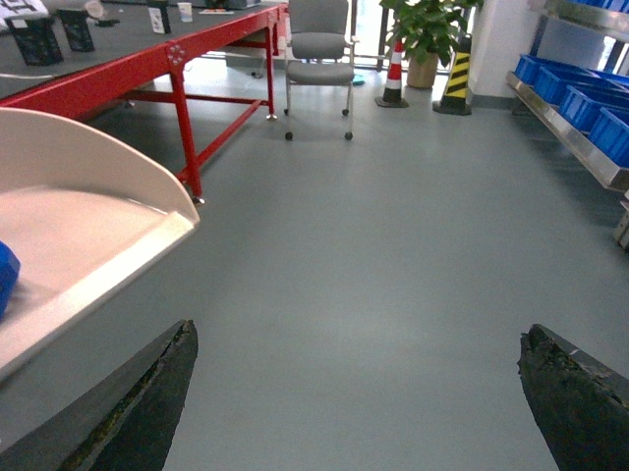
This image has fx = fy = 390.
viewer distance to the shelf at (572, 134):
87.9 in
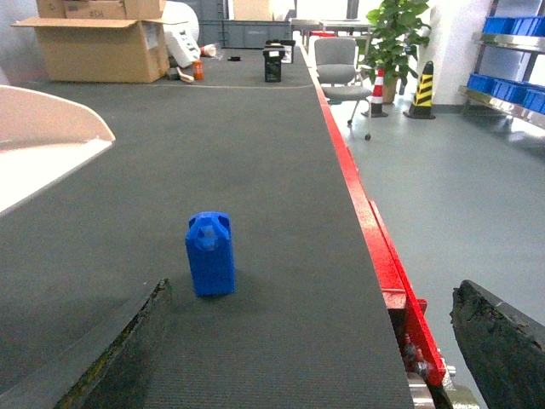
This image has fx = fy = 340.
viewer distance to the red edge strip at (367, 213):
22.5 in
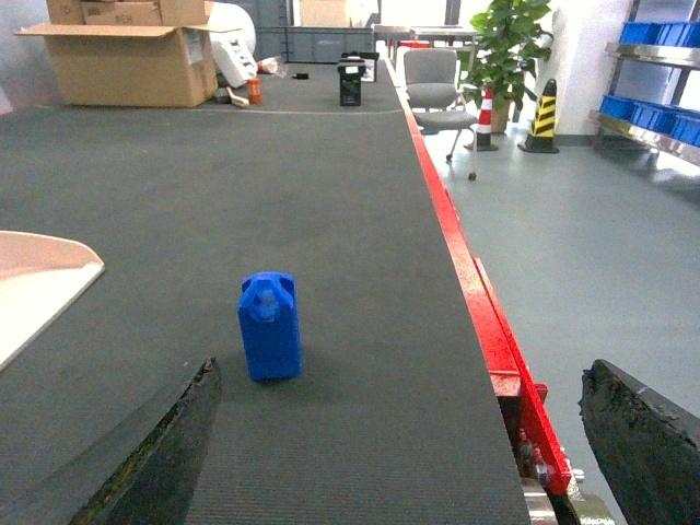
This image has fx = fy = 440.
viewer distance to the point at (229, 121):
52.6 in
